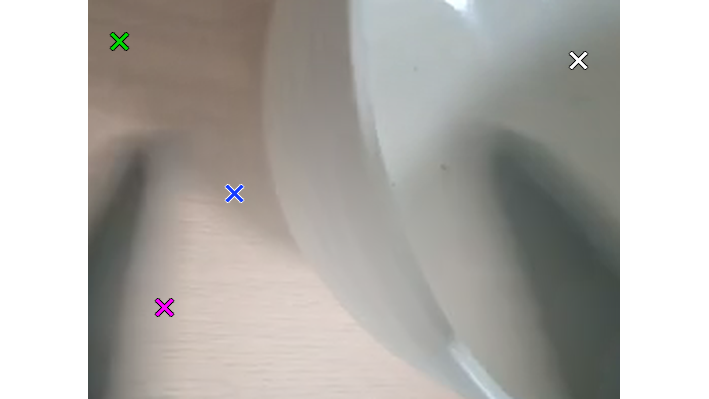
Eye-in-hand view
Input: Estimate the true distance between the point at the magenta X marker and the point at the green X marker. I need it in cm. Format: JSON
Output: {"estimate_cm": 6.0}
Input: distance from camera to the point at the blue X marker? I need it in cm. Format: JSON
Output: {"estimate_cm": 15.8}
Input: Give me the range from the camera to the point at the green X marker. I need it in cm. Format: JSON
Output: {"estimate_cm": 14.1}
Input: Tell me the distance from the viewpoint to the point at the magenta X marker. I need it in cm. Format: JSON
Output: {"estimate_cm": 14.4}
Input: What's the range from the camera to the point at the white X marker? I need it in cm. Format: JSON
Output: {"estimate_cm": 20.1}
